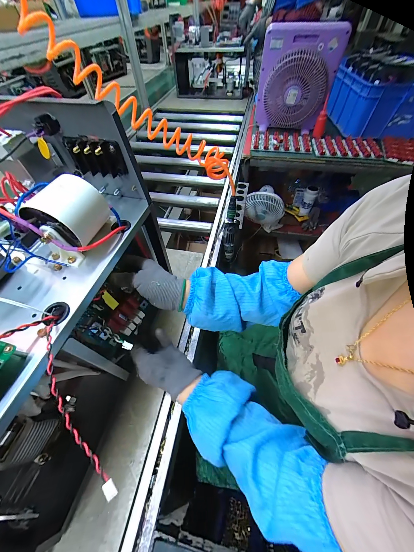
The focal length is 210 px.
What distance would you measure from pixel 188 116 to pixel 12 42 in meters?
0.93

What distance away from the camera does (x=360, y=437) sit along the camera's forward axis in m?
0.18

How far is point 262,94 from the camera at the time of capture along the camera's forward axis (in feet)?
3.02

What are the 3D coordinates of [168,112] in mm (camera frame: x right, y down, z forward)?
(-251, -1081, 1364)

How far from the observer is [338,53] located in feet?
2.52

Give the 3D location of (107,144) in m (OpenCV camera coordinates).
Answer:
(-0.142, -0.189, 0.295)

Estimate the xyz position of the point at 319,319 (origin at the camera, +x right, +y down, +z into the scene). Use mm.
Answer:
(141, 54, 257)

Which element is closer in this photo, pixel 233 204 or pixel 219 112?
pixel 233 204

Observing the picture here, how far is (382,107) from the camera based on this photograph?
2.702ft

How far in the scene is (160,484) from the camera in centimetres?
34.0

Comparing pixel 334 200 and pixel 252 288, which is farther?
pixel 334 200

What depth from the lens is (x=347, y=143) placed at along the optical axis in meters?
0.90

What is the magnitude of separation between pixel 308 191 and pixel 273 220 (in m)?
0.27

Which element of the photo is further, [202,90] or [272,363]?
[202,90]

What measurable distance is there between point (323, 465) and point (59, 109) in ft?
1.77

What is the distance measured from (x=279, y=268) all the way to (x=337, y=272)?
0.395 feet

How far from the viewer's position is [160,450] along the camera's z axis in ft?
1.20

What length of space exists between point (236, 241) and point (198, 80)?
3.622ft

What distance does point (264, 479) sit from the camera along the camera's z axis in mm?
248

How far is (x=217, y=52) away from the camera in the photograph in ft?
4.10

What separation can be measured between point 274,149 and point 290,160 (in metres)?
0.09

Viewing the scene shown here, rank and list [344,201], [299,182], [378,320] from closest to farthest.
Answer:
1. [378,320]
2. [344,201]
3. [299,182]

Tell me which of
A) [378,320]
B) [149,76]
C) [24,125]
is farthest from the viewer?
[149,76]
